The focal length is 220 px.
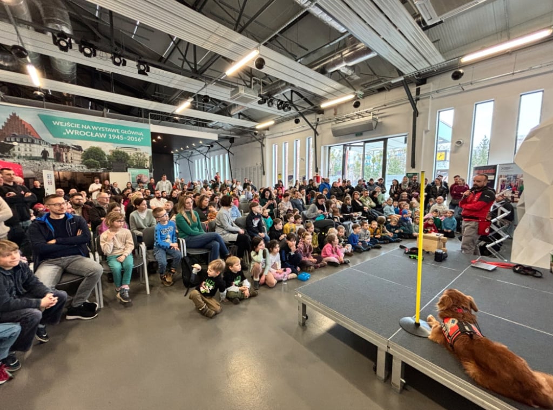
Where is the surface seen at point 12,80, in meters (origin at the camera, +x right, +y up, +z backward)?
(-6.75, 3.18, -5.71)

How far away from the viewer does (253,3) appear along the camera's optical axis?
15.6 ft

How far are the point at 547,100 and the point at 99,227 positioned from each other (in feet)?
30.6

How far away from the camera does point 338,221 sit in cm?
505

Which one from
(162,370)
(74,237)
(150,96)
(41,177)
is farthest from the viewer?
(150,96)

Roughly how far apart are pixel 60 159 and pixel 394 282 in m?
9.60

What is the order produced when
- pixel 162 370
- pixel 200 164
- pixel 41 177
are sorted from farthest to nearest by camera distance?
pixel 200 164
pixel 41 177
pixel 162 370

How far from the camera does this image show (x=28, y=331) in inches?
68.8

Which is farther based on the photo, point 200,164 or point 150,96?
point 200,164

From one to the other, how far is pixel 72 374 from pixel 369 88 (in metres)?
8.15

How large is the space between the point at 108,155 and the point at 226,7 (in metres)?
6.26

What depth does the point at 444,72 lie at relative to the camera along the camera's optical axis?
653 cm

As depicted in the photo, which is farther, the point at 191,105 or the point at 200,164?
the point at 200,164

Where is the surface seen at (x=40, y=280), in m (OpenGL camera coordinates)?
(-2.23, -0.71, -2.11)

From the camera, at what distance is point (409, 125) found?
7.43m

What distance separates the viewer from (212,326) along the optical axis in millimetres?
2201

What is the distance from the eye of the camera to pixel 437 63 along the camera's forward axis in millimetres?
5258

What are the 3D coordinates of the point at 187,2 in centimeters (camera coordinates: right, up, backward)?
(-183, 413, -456)

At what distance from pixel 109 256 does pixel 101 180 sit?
6.86 meters

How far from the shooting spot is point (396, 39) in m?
4.25

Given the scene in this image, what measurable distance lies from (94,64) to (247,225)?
5.35 m

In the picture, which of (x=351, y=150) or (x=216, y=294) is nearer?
(x=216, y=294)

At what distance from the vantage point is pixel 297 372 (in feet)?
5.42
